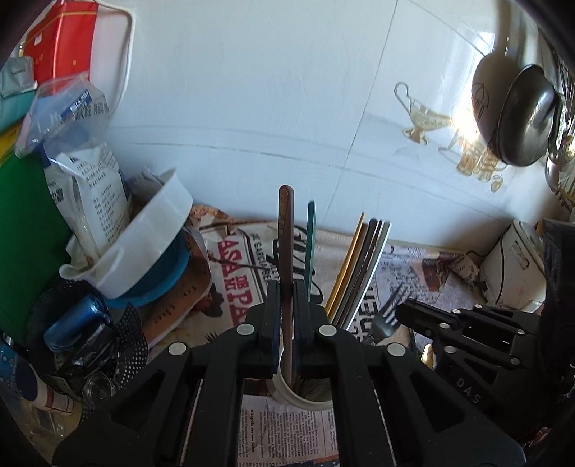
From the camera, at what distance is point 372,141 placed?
285mm

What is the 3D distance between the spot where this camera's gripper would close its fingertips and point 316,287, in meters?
0.24

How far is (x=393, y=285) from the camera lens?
392 millimetres

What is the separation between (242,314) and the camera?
0.969 ft

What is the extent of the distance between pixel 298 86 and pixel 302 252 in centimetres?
27.8

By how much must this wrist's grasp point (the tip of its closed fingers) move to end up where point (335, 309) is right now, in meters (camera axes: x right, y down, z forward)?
(0.046, 0.040, 0.071)

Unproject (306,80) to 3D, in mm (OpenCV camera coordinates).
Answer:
(23, -188, 228)

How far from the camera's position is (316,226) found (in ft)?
1.29

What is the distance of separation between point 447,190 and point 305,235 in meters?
0.29

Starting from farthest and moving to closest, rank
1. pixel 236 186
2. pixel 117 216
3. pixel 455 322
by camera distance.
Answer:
pixel 236 186 → pixel 117 216 → pixel 455 322

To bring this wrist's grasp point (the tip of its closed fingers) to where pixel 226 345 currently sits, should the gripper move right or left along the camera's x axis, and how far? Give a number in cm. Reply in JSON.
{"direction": "left", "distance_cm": 2.1}

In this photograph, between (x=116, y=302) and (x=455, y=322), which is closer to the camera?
(x=455, y=322)

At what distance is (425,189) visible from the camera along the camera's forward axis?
0.34 metres

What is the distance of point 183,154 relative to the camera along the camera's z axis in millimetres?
287

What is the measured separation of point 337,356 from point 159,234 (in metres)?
0.19

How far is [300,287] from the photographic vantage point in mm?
111

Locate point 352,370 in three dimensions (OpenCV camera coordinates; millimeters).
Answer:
(19, 42, 55)

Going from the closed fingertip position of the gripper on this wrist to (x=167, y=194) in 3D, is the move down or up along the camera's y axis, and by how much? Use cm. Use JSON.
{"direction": "up", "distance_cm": 7.2}

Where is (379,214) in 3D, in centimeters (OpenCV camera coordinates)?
(16.6, -3.1, 37.9)

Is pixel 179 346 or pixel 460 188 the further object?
pixel 460 188

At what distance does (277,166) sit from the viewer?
313 millimetres

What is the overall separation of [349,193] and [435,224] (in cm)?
22.6

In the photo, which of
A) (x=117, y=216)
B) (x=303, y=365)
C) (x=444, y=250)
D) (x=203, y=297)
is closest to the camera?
(x=303, y=365)

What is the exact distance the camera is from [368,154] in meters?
0.30

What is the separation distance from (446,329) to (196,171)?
0.35 meters

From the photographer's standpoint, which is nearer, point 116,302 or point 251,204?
point 116,302

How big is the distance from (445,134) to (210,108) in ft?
1.18
